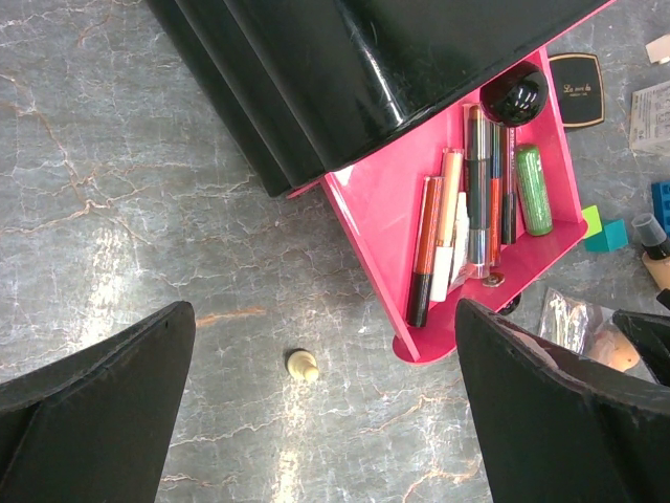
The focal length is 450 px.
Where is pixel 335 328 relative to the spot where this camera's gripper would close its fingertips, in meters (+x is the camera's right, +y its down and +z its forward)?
(0.004, 0.040, 0.199)

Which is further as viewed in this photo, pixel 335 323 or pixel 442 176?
pixel 335 323

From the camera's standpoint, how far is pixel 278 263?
0.333m

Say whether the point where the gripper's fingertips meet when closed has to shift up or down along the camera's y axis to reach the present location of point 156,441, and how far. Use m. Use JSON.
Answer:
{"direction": "down", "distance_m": 0.030}

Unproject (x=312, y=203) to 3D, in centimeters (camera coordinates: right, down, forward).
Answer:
(-1.7, -3.6, 34.1)

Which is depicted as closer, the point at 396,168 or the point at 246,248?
the point at 396,168

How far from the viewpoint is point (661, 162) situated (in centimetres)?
46.7

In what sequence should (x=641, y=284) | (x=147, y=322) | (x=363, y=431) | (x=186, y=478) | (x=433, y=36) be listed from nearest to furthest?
(x=147, y=322)
(x=433, y=36)
(x=186, y=478)
(x=363, y=431)
(x=641, y=284)

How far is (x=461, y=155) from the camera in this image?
29.9 centimetres

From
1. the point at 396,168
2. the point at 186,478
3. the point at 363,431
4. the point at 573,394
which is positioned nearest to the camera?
the point at 573,394

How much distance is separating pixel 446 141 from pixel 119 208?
8.69 inches

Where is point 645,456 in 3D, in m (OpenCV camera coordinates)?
(0.041, 0.027, 0.060)

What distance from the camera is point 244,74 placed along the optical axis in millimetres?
222

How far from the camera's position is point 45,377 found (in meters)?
0.084

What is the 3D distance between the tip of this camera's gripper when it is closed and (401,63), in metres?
0.090

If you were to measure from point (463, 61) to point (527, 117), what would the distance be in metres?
0.065

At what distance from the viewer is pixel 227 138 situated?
319 millimetres

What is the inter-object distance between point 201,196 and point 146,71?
0.090 meters

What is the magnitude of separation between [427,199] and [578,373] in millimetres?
224

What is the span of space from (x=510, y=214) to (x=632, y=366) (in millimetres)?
213

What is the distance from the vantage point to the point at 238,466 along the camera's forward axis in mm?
325

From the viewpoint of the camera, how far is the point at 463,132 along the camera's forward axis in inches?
12.00

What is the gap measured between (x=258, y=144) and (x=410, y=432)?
25.8 centimetres

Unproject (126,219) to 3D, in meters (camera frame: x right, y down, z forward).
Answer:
(-0.138, -0.021, 0.297)

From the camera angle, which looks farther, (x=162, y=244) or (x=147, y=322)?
(x=162, y=244)

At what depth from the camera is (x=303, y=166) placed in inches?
9.11

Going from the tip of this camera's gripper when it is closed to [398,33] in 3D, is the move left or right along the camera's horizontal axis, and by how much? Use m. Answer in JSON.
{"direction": "right", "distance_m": 0.026}
